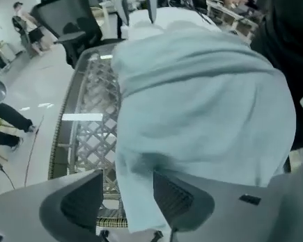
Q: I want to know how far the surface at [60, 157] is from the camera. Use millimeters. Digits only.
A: 186
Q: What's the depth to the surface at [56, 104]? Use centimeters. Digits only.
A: 98.8
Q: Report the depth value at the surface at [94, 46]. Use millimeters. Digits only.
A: 773
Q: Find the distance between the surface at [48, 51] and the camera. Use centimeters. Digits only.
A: 165.6
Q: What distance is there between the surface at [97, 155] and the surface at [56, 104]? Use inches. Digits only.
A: 53.3
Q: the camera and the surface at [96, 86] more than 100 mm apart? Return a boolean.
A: true
